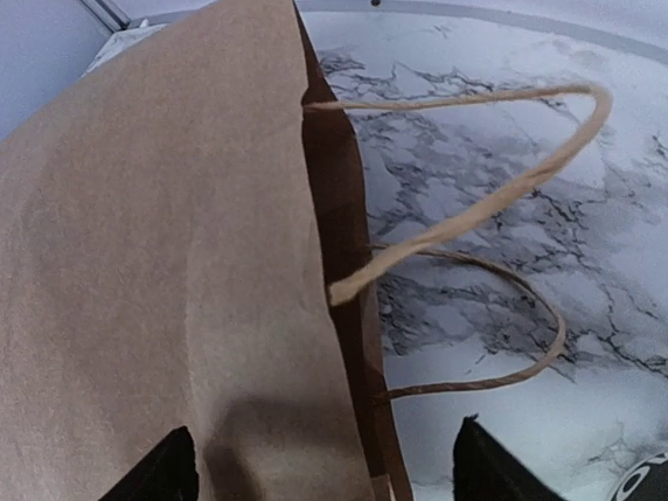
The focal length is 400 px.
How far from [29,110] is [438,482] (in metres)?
0.651

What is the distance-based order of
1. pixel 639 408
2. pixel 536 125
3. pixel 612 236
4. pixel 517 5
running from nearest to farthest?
pixel 639 408, pixel 612 236, pixel 536 125, pixel 517 5

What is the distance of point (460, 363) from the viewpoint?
0.606 ft

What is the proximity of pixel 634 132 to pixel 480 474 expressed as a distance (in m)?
0.222

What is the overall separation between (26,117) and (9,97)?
4.2 centimetres

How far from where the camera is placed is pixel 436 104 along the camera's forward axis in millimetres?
239

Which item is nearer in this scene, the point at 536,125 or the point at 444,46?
the point at 536,125

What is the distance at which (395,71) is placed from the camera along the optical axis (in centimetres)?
26.2

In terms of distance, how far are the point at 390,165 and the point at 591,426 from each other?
0.595ft

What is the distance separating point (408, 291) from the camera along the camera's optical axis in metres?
0.206

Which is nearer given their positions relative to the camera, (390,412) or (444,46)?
(390,412)

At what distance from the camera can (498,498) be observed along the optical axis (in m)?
0.067

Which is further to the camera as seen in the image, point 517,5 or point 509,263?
point 517,5

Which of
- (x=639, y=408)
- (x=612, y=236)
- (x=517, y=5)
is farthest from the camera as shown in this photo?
(x=517, y=5)

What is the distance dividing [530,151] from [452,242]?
73 millimetres

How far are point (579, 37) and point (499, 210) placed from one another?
6.28 inches

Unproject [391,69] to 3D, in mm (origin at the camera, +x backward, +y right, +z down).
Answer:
(-263, 42, -127)

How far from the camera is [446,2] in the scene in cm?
27.5

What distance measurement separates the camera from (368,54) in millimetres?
277

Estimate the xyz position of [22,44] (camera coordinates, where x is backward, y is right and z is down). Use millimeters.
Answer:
(-399, -439, -292)

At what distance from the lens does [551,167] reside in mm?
199

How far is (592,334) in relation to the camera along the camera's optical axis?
0.167 meters

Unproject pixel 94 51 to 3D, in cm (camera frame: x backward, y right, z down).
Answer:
(-50.2, -37.5, -31.2)
